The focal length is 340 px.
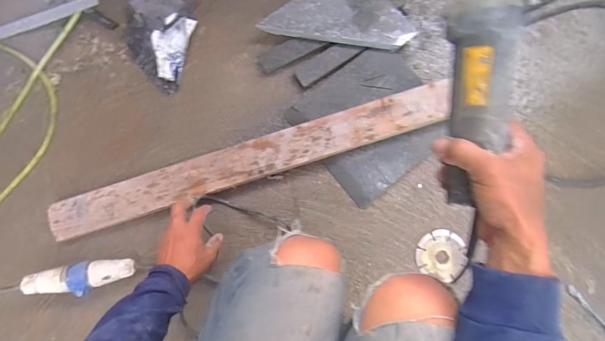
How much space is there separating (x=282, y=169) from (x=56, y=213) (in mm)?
469

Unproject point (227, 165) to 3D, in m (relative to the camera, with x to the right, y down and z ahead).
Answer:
(-0.153, -0.009, 0.687)

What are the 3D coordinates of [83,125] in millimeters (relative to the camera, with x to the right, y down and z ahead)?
(-478, -98, 739)

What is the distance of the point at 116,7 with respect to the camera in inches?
30.96

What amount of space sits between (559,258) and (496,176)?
52.8 centimetres

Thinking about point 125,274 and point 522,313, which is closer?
point 522,313

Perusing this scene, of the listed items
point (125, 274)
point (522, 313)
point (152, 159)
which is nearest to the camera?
point (522, 313)

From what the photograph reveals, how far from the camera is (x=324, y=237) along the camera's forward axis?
2.274ft

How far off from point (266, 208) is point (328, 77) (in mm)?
318

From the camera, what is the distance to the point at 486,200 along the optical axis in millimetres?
331

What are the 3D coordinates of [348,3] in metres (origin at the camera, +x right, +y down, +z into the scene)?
(0.103, -0.376, 0.761)

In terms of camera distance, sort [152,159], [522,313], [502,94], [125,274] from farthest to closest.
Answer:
[152,159]
[125,274]
[502,94]
[522,313]

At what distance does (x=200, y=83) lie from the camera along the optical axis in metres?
0.764

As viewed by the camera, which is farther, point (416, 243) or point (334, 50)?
point (334, 50)

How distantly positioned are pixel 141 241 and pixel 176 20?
19.73 inches

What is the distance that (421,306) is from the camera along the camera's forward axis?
0.335m

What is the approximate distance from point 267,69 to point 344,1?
0.233 metres

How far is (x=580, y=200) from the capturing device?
2.270 ft

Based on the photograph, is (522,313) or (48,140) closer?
(522,313)

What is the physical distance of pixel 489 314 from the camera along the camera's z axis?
30.0cm

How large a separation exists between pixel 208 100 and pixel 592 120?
33.24 inches

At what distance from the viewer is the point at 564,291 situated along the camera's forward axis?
67.3 centimetres

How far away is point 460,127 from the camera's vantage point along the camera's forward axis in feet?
1.156
